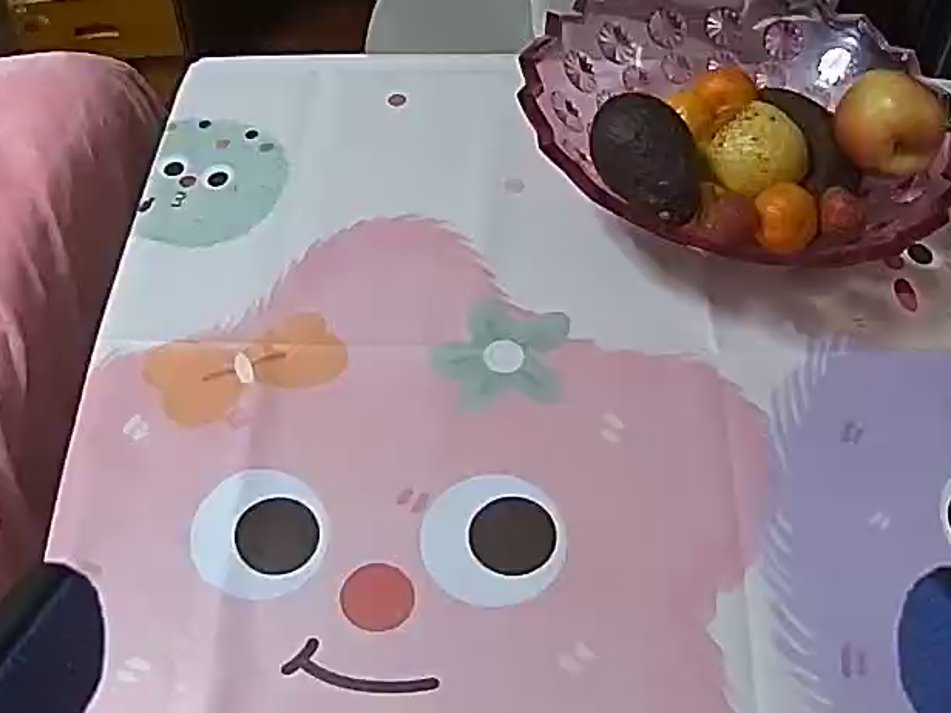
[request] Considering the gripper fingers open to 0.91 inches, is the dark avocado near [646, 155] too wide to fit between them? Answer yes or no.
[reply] yes
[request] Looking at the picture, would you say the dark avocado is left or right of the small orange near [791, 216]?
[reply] left
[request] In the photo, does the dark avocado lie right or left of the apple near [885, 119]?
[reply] left
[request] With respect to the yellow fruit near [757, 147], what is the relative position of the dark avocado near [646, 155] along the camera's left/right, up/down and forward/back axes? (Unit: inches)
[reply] left: 2.7 inches, down: 0.4 inches, back: 1.0 inches
